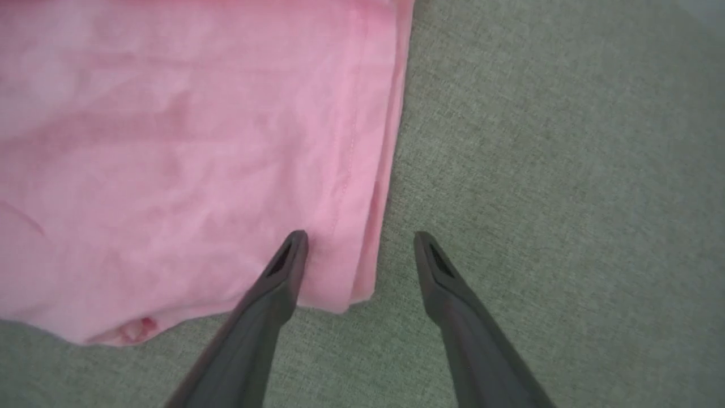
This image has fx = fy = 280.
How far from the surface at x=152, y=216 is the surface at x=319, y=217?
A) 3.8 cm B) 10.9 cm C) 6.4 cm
C) 6.4 cm
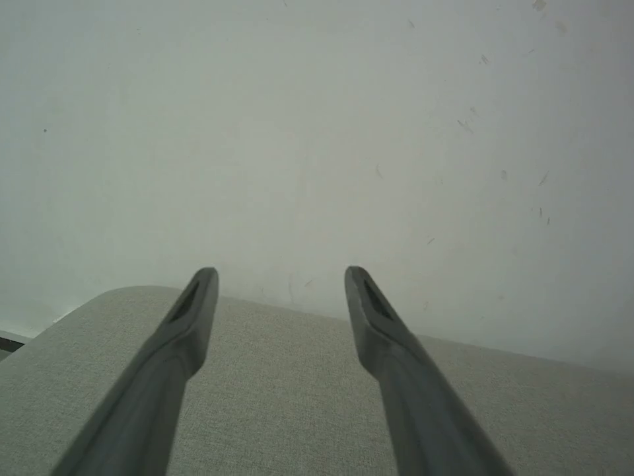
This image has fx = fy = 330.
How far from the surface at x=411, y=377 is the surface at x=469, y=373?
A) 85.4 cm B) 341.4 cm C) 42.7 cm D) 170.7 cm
C) 42.7 cm
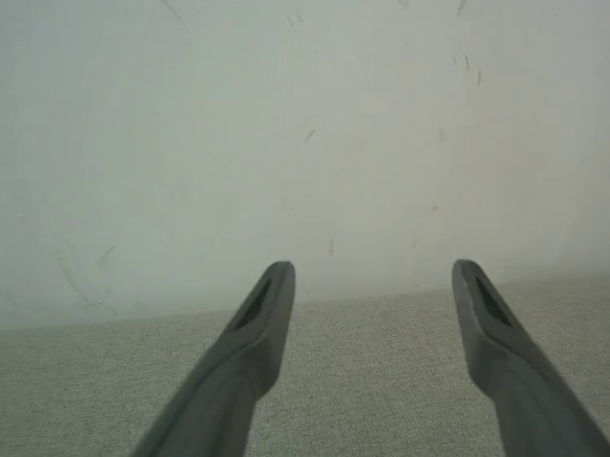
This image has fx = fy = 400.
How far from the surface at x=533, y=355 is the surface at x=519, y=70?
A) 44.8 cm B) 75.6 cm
A) 44.8 cm
